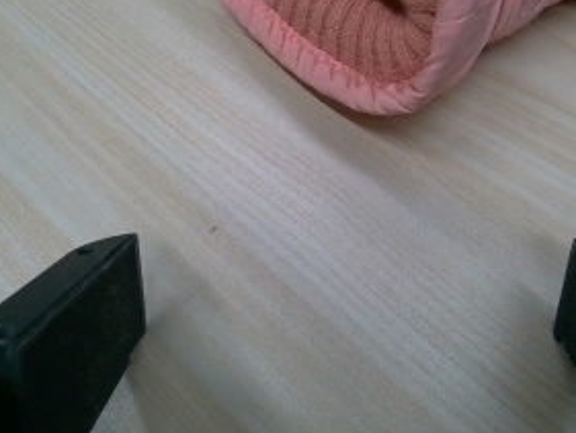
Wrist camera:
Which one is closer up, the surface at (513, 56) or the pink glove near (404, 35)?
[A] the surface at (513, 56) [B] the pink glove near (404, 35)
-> [B]
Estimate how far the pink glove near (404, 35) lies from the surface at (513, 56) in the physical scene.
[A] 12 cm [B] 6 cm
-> [B]
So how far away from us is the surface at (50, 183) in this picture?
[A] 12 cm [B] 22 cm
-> [A]
